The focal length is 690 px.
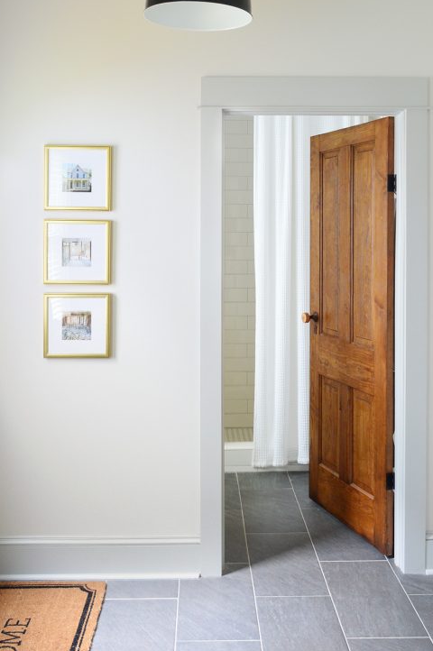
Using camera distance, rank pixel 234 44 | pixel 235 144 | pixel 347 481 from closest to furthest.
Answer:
1. pixel 234 44
2. pixel 347 481
3. pixel 235 144

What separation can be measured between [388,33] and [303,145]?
1299mm

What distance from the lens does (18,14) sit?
2943 mm

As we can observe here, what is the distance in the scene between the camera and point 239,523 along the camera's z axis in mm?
3752

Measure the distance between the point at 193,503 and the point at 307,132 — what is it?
2.39m

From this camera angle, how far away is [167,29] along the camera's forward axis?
2986mm

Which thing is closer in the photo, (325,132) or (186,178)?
(186,178)

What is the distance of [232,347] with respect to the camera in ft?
16.5

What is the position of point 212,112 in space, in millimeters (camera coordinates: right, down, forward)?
(-18, -936, 2991)

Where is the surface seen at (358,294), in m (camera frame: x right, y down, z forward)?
(0.71, -0.16, 3.45)

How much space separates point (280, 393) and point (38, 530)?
1789 mm

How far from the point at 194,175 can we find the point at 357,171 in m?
0.89

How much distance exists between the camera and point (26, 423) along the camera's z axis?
313cm

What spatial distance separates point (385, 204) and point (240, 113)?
2.60ft

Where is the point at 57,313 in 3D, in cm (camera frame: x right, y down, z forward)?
(-71, -5, 307)

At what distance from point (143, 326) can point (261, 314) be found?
1379 millimetres

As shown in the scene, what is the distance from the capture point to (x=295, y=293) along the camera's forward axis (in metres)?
4.39

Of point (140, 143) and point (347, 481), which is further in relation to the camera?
point (347, 481)

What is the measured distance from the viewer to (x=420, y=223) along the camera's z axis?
3.07m

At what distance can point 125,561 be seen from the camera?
3171 mm

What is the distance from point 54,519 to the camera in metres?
3.16

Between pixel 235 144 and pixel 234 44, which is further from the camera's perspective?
pixel 235 144

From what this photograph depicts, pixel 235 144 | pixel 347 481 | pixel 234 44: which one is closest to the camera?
pixel 234 44
